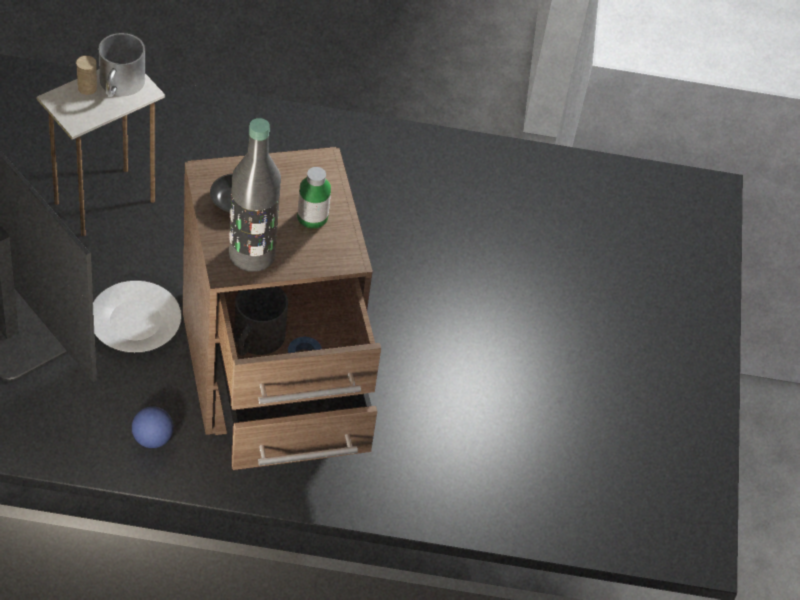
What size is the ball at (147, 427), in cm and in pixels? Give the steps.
Real size ≈ 7.1 cm
Edge pixels: (132, 427), (173, 427)
Size in pixels = 173 - 132 = 41 px
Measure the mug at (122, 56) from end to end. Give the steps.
Real size ≈ 11.4 cm
Edge pixels: (122, 33), (122, 95)
Size in pixels = 95 - 33 = 62 px
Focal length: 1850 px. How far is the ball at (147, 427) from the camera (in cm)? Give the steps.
Depth = focal length × real size / size in pixels = 1850 × 7.1 / 41 = 320.4 cm
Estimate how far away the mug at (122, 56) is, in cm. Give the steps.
Depth = focal length × real size / size in pixels = 1850 × 11.4 / 62 = 340.2 cm
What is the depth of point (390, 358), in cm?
343.6
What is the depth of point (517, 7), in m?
5.235
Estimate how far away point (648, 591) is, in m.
4.085
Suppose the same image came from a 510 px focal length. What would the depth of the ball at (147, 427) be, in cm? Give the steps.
Depth = focal length × real size / size in pixels = 510 × 7.1 / 41 = 88.3 cm
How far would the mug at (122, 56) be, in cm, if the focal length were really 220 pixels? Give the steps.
Depth = focal length × real size / size in pixels = 220 × 11.4 / 62 = 40.5 cm
